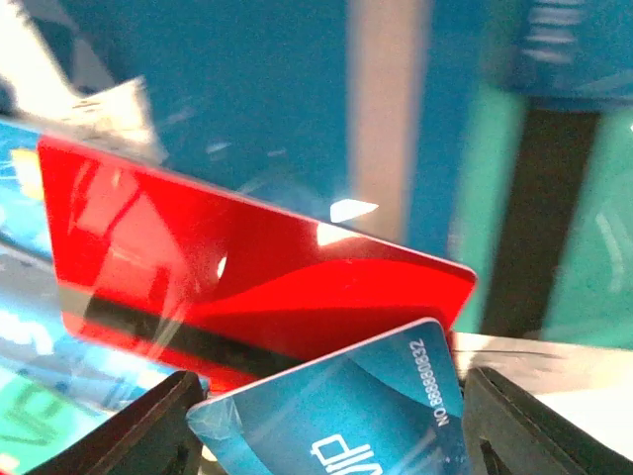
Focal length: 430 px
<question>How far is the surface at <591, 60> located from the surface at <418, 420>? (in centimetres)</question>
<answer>7.0</answer>
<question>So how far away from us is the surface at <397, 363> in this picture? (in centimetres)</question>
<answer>8.1</answer>
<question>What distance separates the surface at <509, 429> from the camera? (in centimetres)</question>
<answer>7.1</answer>
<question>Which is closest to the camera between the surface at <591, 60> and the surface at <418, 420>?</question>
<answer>surface at <591, 60></answer>
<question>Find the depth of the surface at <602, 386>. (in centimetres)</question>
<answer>7.9</answer>
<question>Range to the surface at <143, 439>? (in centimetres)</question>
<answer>6.9</answer>
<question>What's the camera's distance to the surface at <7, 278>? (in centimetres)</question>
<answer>10.3</answer>
